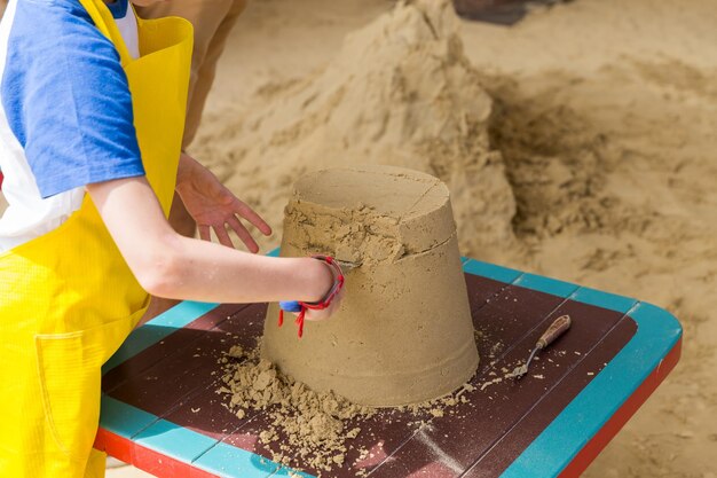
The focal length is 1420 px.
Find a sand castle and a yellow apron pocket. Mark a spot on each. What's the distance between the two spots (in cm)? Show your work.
Sand castle: at (381, 288), depth ≈ 185.8 cm
Yellow apron pocket: at (76, 382), depth ≈ 181.4 cm
Offset across the image ≈ 40.9 cm
Depth offset = 185.8 − 181.4 = 4.4 cm
Distance = √(offset across the image² + depth offset²) = √(40.9² + 4.4²) = 41.1 cm
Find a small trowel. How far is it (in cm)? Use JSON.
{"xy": [544, 343], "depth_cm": 201.0}
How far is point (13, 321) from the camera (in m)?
1.782
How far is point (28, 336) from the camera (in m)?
1.782
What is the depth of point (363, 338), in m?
1.880
